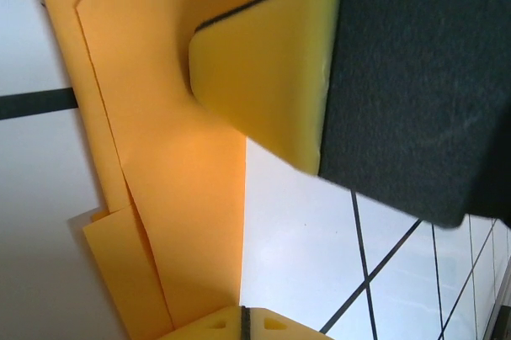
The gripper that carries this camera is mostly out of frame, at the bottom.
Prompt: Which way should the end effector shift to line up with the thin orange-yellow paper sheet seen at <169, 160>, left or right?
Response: Left.

